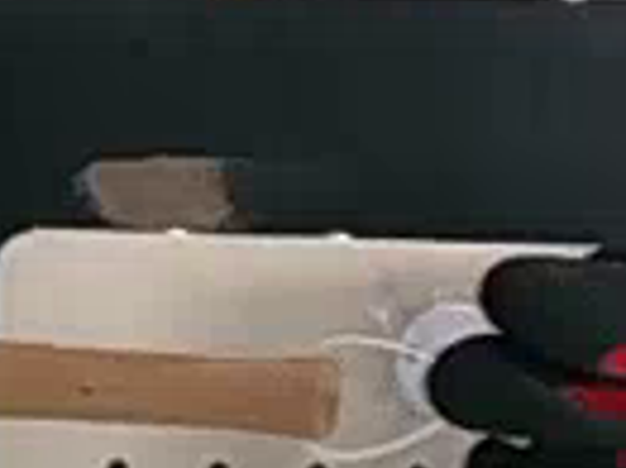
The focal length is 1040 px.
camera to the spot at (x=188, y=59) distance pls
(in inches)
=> 14.4 inches.
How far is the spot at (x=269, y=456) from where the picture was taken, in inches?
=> 13.0 inches.
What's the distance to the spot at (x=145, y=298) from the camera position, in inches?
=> 12.9 inches.
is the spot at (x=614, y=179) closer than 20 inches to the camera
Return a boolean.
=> True
